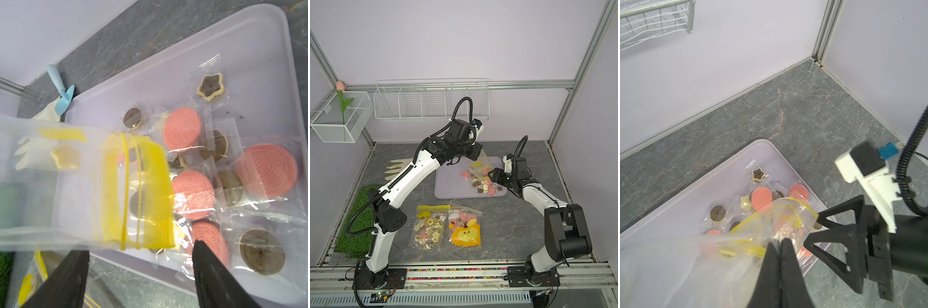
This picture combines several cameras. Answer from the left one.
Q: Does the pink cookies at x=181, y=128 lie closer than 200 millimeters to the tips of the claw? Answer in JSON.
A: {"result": true}
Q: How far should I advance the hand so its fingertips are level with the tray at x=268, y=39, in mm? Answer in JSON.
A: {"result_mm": 142}
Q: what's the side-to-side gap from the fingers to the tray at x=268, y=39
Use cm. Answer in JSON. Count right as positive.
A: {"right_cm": 12.7}
